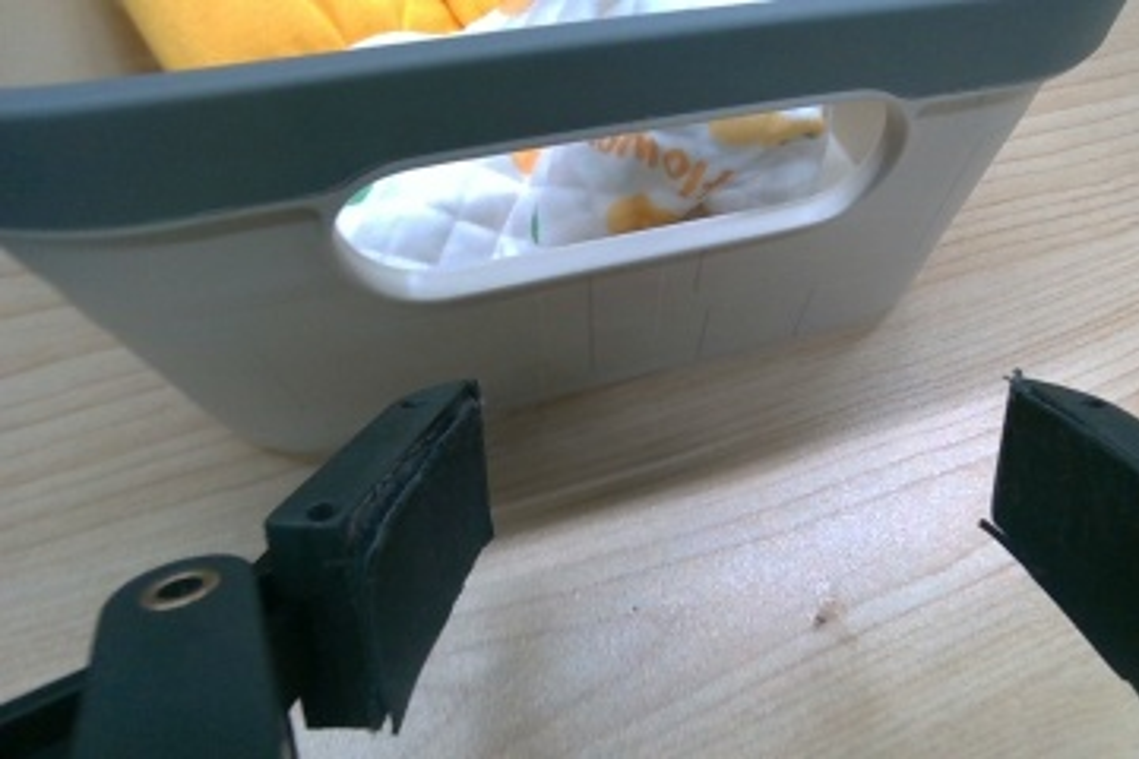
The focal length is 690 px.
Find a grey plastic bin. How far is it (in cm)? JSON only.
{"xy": [178, 175], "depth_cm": 7.6}
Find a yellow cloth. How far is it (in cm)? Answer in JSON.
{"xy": [204, 33], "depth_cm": 14.0}
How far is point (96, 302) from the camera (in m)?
0.094
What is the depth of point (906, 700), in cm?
12.7
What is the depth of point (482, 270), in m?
0.110
